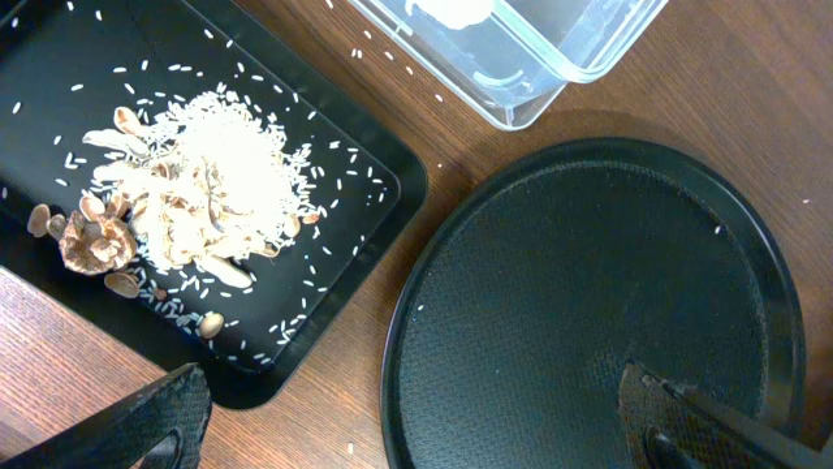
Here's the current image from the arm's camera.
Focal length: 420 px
To point right at the black tray seen at (65, 47), I need to shift 0.216m to the left and 0.063m up.
The distance between the lens and the black tray seen at (65, 47) is 0.257m.
